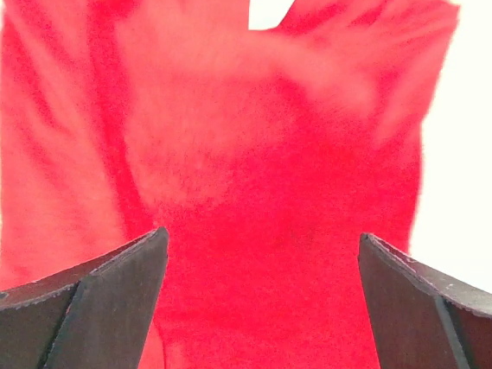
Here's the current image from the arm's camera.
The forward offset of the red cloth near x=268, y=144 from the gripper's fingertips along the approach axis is 7.6 centimetres.
